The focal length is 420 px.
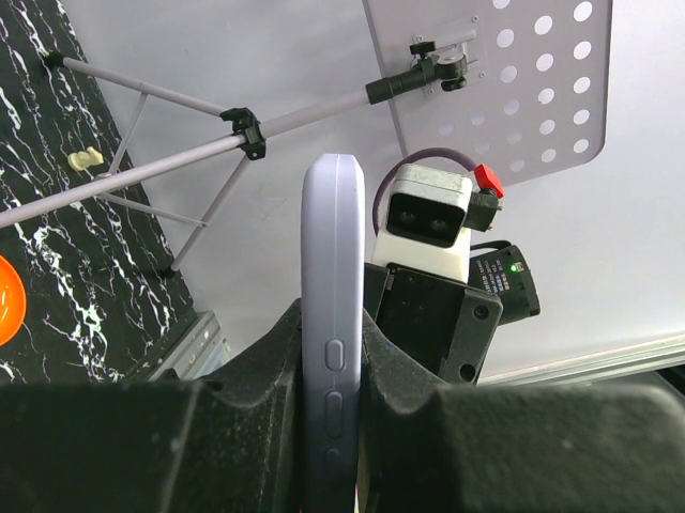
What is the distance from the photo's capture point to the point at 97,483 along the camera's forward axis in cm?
2.9

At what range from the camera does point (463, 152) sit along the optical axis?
0.579 metres

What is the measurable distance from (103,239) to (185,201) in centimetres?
19.4

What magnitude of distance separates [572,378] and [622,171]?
38.9 cm

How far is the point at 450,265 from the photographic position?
0.810 feet

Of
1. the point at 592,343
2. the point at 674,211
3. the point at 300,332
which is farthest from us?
the point at 592,343

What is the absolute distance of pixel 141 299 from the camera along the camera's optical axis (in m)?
0.636

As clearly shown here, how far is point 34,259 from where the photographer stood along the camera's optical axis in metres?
0.470

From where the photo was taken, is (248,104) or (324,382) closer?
(324,382)

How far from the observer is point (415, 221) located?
9.41 inches

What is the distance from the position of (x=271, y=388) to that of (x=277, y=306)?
2.474 ft

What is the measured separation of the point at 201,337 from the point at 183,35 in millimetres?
515

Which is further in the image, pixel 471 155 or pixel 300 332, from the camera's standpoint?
pixel 471 155

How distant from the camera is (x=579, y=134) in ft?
1.845

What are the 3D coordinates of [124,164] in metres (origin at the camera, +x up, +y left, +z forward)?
(0.158, 0.345, 0.683)

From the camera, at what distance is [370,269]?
235mm

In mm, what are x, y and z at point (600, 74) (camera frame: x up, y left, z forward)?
(231, -331, 515)
